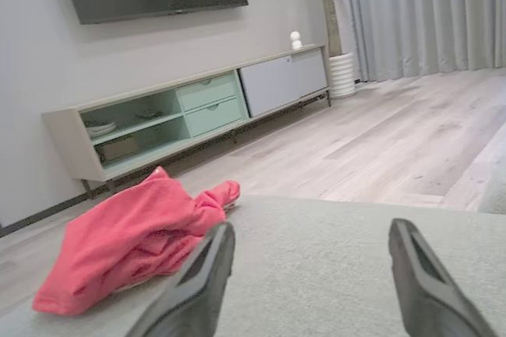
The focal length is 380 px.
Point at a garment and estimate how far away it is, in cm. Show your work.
Position in the image: (130, 240)
Endpoints: (107, 200), (154, 276)
Apparent span = sqrt((154 - 107)**2 + (276 - 200)**2) = 89 px
Actual span ~ 9.2 cm
Distance from the camera = focal length * actual span / apparent span = 380 * 9.2 / 89 = 39.3 cm
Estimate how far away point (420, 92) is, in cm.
296.2
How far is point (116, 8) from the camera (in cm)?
203.0
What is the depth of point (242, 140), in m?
2.65
